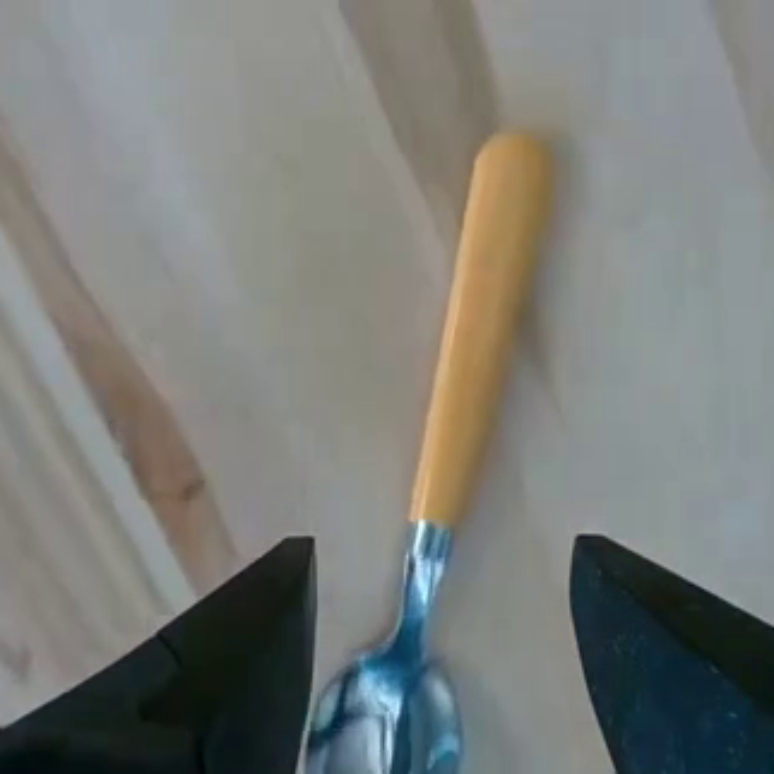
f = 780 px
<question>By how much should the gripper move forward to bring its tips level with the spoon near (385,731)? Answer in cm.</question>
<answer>6.8</answer>
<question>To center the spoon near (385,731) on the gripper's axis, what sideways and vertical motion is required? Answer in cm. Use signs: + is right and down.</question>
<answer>-1.0, 8.6</answer>
